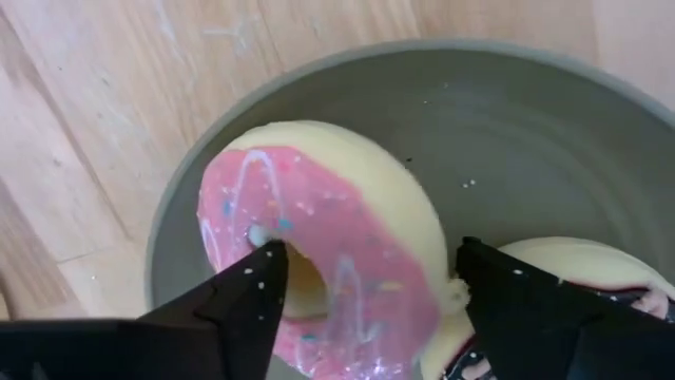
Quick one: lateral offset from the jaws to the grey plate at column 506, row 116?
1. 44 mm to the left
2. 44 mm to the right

2. 44 mm to the right

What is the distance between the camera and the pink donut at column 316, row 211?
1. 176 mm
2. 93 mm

2. 93 mm

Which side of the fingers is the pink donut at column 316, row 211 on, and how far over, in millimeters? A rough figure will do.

17 mm to the left

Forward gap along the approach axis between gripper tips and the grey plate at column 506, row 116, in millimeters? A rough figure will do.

17 mm

